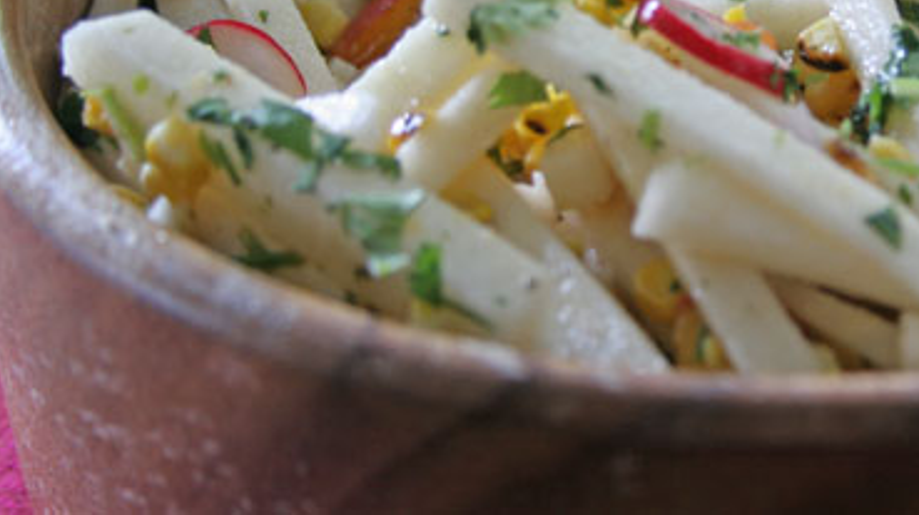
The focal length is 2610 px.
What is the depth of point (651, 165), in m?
0.34
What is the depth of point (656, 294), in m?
0.34
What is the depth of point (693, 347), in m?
0.34
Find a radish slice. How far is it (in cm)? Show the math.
Location: (713, 41)
Edge pixels: (641, 3), (785, 78)
Size in the image = √((785 - 641)² + (78 - 3)²) = 162 px
True size ≈ 2.2 cm
Depth = focal length × true size / size in the image = 2610 × 2.2 / 162 = 35.4 cm
